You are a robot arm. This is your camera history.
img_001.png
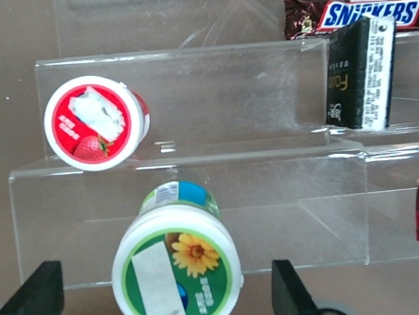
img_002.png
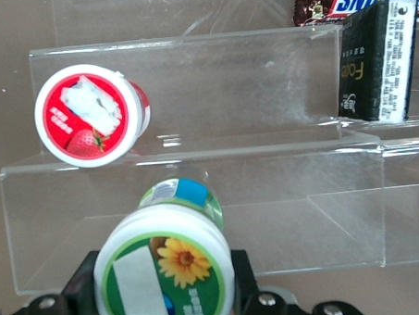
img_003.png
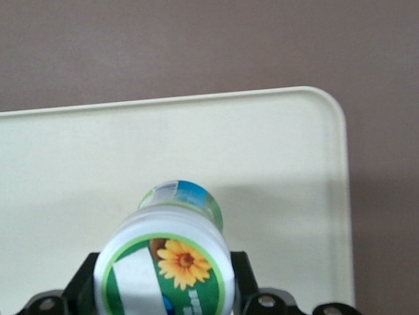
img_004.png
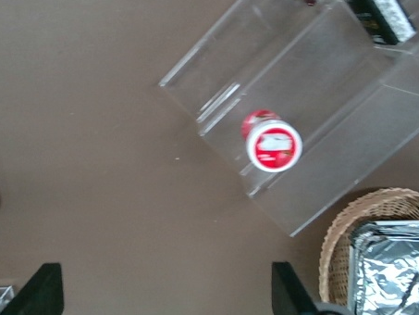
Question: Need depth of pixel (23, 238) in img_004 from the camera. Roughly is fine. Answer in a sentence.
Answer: Pixel (23, 238) in img_004 is at a depth of 60 centimetres.

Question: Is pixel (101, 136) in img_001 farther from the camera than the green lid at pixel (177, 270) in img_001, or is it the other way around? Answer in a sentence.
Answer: Ranking pixel (101, 136) in img_001 and the green lid at pixel (177, 270) in img_001 by depth, the farther comes out as pixel (101, 136) in img_001.

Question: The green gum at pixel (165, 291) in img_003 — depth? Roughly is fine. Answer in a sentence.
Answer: The z-distance from the camera to the green gum at pixel (165, 291) in img_003 is 13 centimetres.

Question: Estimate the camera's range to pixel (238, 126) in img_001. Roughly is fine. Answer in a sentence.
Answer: The depth of pixel (238, 126) in img_001 is 30 centimetres.

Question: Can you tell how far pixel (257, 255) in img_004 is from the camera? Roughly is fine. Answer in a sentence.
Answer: In camera coordinates, pixel (257, 255) in img_004 has a depth of 62 centimetres.

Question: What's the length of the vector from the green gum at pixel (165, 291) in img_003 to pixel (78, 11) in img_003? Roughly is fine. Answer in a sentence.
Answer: The green gum at pixel (165, 291) in img_003 and pixel (78, 11) in img_003 are 27 centimetres apart.

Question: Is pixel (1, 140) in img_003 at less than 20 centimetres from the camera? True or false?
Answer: False.

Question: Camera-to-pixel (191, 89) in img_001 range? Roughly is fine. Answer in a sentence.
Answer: The distance from the camera to pixel (191, 89) in img_001 is 29 centimetres.

